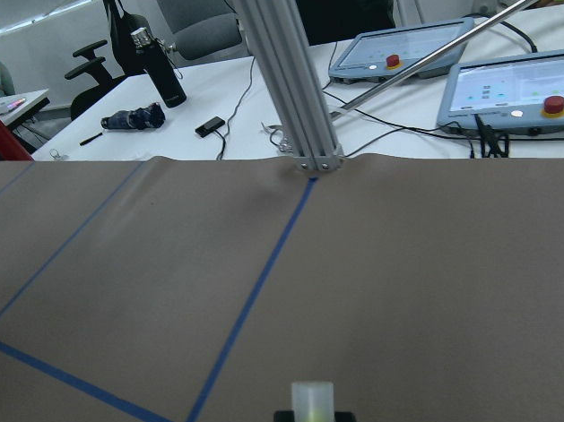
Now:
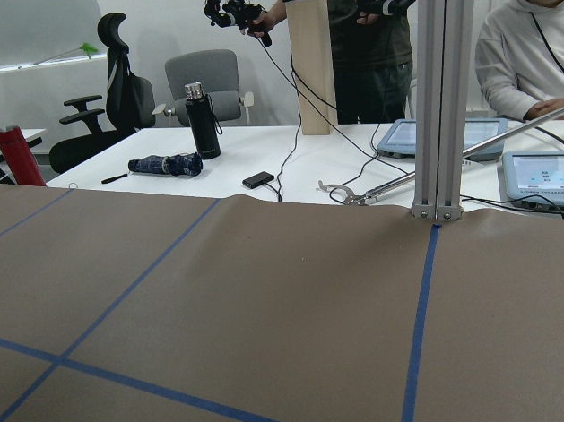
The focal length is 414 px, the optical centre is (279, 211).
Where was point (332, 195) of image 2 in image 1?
[272, 138]
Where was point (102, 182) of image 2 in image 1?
[80, 144]
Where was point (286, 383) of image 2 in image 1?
[125, 355]
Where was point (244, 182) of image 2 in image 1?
[197, 130]
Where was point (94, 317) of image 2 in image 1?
[13, 294]
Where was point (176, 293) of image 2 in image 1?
[76, 267]
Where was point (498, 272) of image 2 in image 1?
[346, 230]
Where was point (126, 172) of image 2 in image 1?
[101, 131]
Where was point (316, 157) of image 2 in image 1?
hidden
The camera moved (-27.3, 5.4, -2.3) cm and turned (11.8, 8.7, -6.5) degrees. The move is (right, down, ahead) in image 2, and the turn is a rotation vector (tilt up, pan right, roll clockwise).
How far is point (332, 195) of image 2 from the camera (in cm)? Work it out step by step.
In image 1: (272, 138)
Lens distortion: small
With the camera's turn undone = (272, 138) rotated by (-11.8, -8.7, 6.5) degrees = (212, 220)
Parallax in x = 212 − 332 = -120 px
Pixels from centre = 212 − 279 = -67 px
Depth = (focal length × move right − pixels from centre × move ahead) / parallax = (414 × (-27.3) − (-67) × (-2.3)) / (-120) = (-11302.2 − 154.1) / (-120) = -11456.3 / (-120) = 95.5 cm
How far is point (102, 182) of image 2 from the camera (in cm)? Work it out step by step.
In image 1: (80, 144)
Lens distortion: small
With the camera's turn undone = (80, 144) rotated by (-11.8, -8.7, 6.5) degrees = (5, 200)
Parallax in x = 5 − 102 = -97 px
Pixels from centre = 5 − 279 = -274 px
Depth = (focal length × move right − pixels from centre × move ahead) / parallax = (414 × (-27.3) − (-274) × (-2.3)) / (-97) = (-11302.2 − 630.2) / (-97) = -11932.4 / (-97) = 123.0 cm
